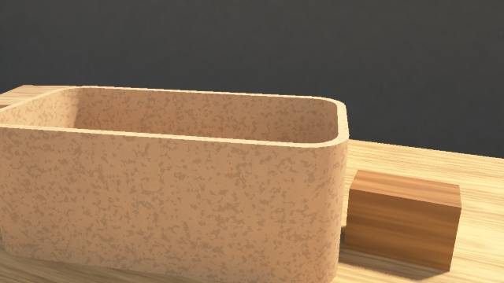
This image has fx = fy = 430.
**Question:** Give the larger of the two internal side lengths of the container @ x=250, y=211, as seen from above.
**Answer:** 0.22 meters

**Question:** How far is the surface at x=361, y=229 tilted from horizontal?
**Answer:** 90 deg

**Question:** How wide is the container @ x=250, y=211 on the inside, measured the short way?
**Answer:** 0.10 meters

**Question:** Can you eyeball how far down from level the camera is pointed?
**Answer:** 19 deg

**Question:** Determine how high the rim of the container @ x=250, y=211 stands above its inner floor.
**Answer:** 0.08 meters

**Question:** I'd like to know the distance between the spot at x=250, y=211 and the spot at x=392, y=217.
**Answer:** 0.10 meters

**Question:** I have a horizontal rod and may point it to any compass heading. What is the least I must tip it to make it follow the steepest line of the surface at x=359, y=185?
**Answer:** 1 deg

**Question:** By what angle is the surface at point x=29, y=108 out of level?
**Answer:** 90 deg

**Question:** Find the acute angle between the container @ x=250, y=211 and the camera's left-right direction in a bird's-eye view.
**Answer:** 10 deg

